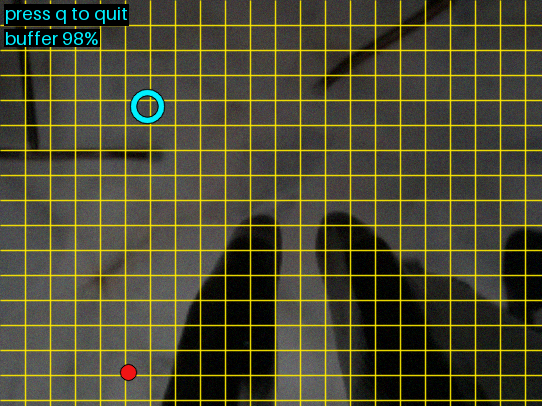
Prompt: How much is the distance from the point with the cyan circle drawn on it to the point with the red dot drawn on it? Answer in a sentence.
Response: distance from the point with the cyan circle drawn on it to the point with the red dot drawn on it is roughly 23.7 inches

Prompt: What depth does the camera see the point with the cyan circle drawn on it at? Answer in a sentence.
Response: Looking through the camera, the point with the cyan circle drawn on it is about 32.0 inches away.

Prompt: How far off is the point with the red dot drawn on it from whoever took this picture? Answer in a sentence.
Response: The depth of the point with the red dot drawn on it is 29.7 inches.

